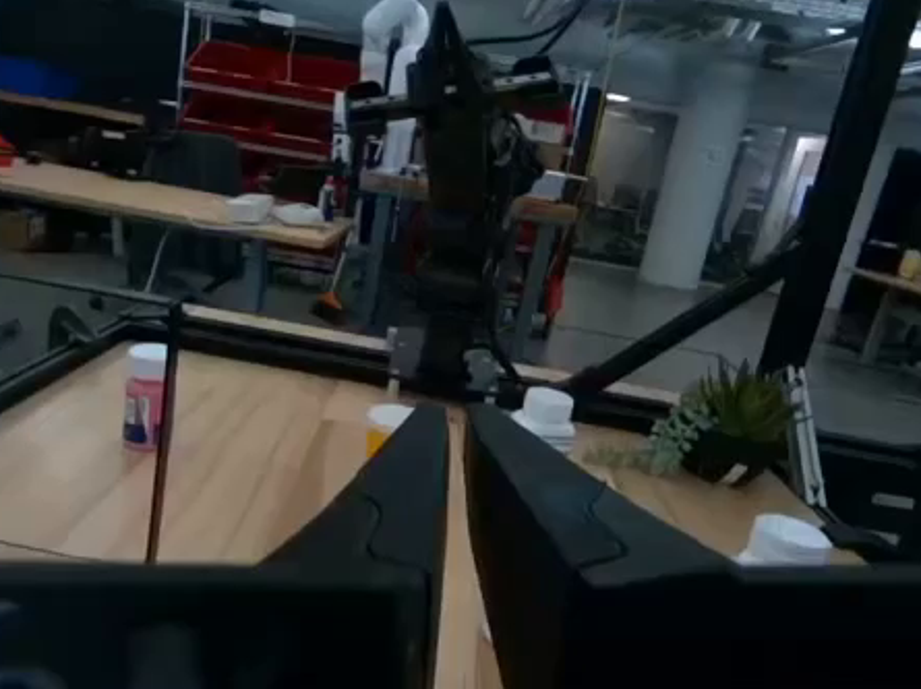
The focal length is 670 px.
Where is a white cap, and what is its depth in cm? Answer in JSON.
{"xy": [787, 543], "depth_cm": 38.5}
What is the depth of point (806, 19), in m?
4.80
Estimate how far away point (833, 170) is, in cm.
67.4
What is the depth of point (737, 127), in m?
5.09
